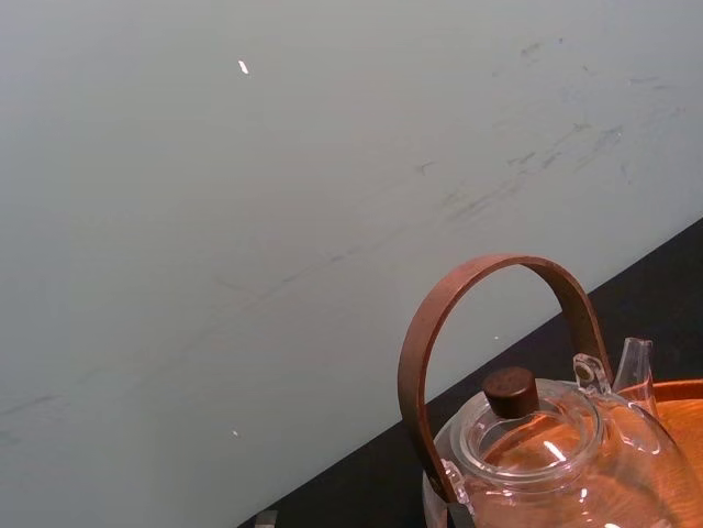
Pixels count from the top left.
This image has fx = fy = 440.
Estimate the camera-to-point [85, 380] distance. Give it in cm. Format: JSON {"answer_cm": 38.5}
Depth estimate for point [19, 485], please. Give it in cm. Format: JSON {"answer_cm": 39.2}
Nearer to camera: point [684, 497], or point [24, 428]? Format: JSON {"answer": "point [684, 497]"}
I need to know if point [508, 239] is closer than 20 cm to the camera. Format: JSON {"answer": false}
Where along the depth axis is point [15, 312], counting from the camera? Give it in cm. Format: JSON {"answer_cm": 36.3}
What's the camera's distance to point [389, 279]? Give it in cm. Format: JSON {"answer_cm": 43.4}
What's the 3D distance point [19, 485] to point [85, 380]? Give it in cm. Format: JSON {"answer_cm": 11.6}
